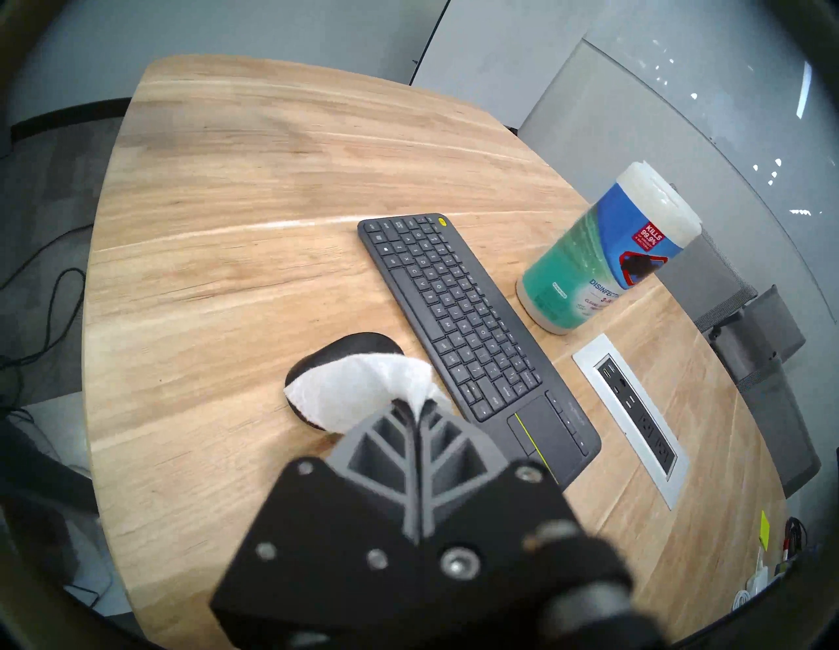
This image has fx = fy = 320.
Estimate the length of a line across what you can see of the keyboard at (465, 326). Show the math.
Physical size ≈ 34.5 cm
Edges: (393, 217), (569, 483)
Size in the image = sqrt((569 - 393)^2 + (483 - 217)^2) = 319 px
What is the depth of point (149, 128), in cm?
32.3
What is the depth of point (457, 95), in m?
1.99
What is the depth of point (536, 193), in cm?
70.6
